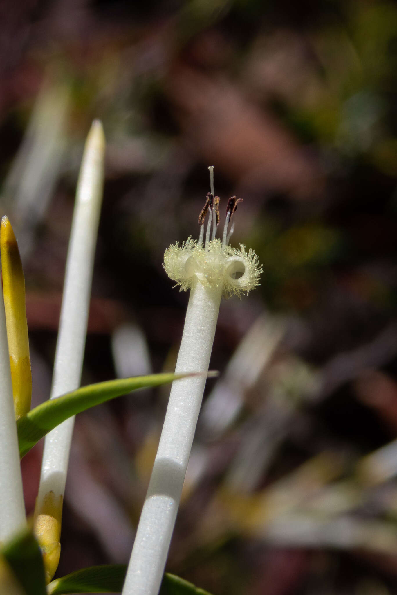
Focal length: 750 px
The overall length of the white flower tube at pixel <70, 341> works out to 23mm.
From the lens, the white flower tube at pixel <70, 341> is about 37mm away.
